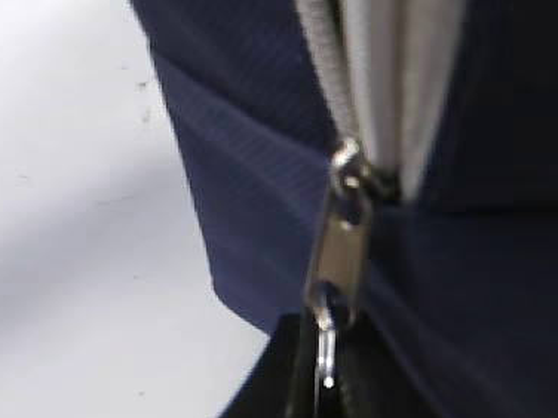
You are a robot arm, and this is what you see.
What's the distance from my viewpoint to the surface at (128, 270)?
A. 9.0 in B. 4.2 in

A

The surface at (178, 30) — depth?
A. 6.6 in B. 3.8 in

B

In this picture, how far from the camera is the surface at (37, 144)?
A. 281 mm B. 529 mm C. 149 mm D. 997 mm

A

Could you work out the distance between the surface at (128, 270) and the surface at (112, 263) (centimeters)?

0.7 cm.

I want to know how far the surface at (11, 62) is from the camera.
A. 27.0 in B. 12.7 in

B

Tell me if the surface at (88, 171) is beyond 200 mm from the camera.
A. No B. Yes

B

